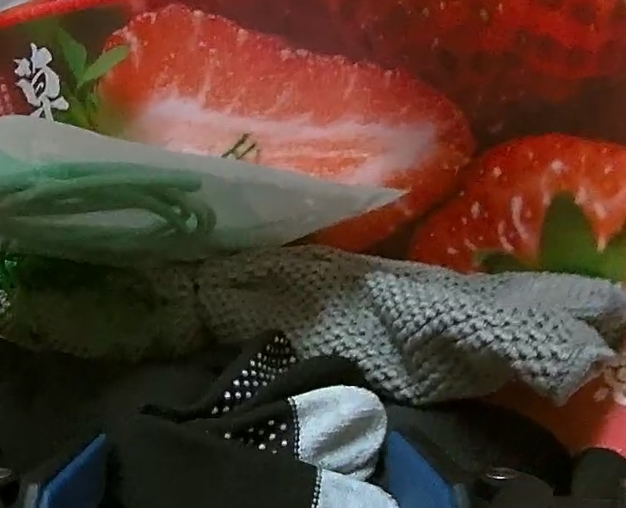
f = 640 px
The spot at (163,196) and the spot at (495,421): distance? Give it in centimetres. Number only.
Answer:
11.1
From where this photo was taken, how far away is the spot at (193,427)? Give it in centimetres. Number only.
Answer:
14.6
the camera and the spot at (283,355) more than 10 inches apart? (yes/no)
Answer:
No
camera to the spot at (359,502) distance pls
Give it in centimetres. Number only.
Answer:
13.7
